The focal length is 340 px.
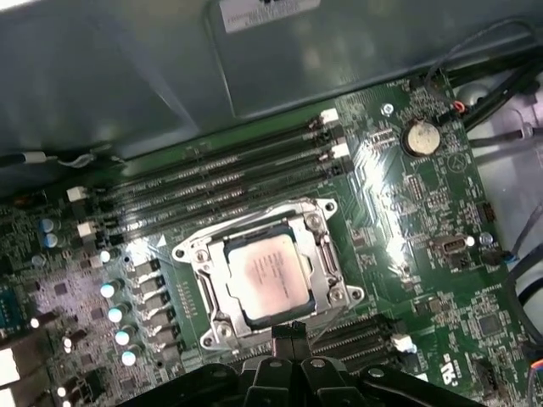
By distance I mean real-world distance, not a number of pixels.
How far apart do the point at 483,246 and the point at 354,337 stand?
0.098m

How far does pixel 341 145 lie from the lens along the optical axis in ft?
0.614

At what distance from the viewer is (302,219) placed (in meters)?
0.198

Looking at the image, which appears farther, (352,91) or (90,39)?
(352,91)

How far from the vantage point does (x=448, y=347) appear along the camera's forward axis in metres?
0.206

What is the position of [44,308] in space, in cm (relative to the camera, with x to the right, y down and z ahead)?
(-13.5, 6.1, 19.9)

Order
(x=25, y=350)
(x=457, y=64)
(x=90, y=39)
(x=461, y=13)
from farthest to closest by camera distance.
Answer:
(x=457, y=64) > (x=25, y=350) > (x=461, y=13) > (x=90, y=39)

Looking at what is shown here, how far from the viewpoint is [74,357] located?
20.0cm

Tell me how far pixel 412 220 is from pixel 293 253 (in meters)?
0.077

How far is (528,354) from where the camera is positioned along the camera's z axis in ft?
0.676

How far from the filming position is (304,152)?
20.1 cm

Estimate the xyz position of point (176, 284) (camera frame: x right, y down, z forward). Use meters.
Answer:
(-0.056, 0.046, 0.202)

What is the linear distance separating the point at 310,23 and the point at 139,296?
0.171 m

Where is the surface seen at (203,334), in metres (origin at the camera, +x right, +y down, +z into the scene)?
(-0.040, 0.077, 0.202)

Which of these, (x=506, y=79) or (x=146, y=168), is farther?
(x=506, y=79)

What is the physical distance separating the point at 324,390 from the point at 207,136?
0.503 ft

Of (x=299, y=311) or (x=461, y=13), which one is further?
(x=299, y=311)

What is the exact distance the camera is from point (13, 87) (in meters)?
0.100

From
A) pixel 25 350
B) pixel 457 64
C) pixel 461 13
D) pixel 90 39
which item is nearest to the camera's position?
pixel 90 39

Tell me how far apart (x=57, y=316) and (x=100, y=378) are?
4.5 cm

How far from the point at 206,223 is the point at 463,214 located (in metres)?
0.158

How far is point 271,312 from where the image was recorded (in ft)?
0.641

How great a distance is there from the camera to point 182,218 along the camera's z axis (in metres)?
0.200
